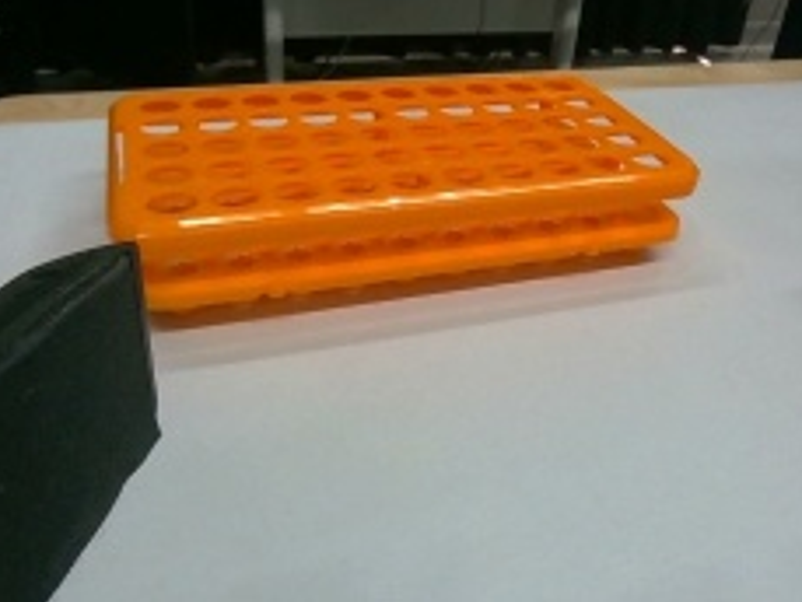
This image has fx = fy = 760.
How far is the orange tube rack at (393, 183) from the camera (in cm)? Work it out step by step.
Physical size ≈ 24.3 cm
Edges: (110, 215), (666, 141)
Size in the image = √((666 − 110)² + (215 − 141)²) = 561 px
Distance from the camera = focal length × physical size ÷ size in the image = 760 × 24.3 ÷ 561 = 32.9 cm
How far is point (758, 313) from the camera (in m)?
0.329
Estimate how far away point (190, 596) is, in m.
0.196
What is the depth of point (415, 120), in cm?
35.5
